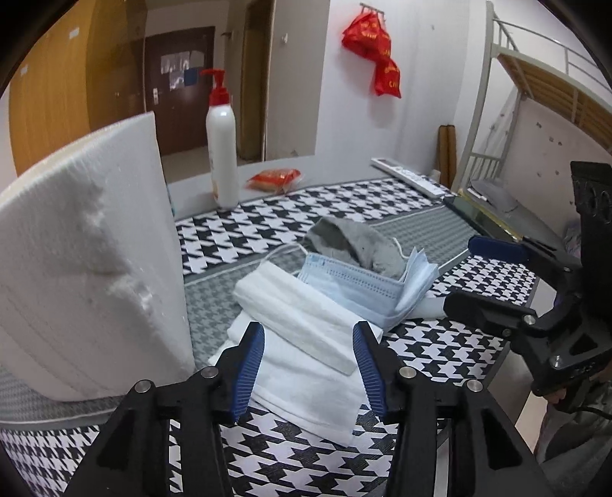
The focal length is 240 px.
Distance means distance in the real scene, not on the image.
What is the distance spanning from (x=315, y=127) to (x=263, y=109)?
0.98 m

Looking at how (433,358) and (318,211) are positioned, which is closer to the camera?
(433,358)

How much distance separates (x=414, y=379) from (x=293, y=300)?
0.12 meters

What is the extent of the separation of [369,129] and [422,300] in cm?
155.4

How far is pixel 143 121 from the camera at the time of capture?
110mm

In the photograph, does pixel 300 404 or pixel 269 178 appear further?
pixel 269 178

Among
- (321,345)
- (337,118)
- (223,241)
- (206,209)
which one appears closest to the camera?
(321,345)

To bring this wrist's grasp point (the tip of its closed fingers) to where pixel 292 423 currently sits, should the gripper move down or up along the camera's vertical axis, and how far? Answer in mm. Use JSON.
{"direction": "down", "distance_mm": 70}

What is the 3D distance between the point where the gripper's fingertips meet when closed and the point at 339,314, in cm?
5.0

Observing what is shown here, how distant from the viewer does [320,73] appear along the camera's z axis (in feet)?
3.28

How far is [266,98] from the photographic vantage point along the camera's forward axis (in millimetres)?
1632

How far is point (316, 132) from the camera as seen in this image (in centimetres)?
124.8

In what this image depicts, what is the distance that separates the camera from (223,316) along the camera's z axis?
191 millimetres

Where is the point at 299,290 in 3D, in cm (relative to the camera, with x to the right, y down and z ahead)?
(-0.7, 2.0, 18.8)

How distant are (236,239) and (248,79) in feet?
8.69

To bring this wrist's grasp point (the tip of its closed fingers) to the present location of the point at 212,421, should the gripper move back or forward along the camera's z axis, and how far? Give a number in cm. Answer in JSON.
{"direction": "back", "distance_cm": 7.5}

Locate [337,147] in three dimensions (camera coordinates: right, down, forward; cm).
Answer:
(19.2, -75.9, 137.0)

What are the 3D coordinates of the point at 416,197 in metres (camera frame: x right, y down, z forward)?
(0.210, -0.132, 0.406)

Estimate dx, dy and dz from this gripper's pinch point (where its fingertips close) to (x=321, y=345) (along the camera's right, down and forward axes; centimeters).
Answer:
(1.0, 2.4, 3.5)

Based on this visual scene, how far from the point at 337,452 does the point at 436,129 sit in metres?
2.39

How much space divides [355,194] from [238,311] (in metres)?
0.28

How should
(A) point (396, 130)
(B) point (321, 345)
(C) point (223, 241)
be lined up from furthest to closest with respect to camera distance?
(A) point (396, 130)
(C) point (223, 241)
(B) point (321, 345)

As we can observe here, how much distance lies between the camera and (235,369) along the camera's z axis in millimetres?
81

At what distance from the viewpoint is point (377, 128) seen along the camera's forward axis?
1.40 meters

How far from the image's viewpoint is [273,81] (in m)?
1.43

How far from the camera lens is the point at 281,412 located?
137 millimetres

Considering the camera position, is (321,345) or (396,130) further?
(396,130)
